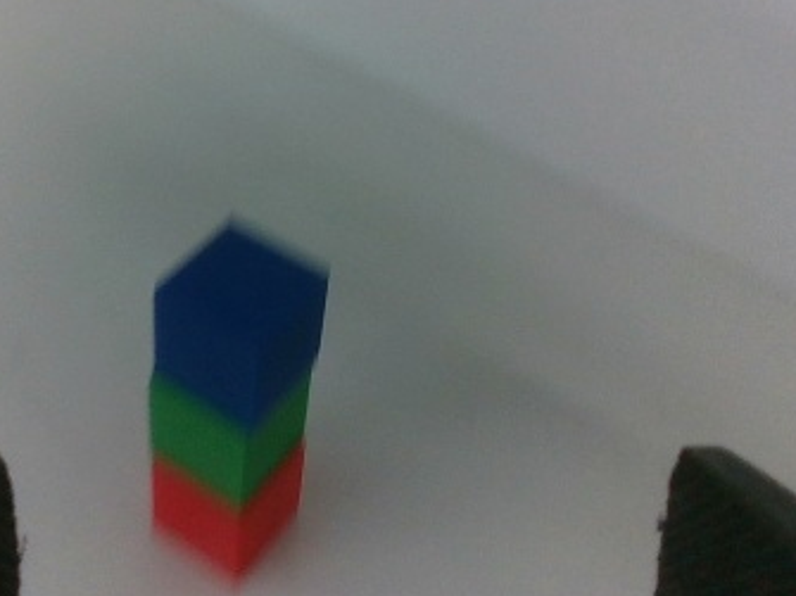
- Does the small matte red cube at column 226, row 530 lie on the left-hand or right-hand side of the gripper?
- Left
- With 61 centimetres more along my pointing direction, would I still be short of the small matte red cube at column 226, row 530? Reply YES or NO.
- NO
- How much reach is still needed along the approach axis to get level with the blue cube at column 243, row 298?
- 278 millimetres
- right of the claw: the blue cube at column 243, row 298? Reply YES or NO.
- NO
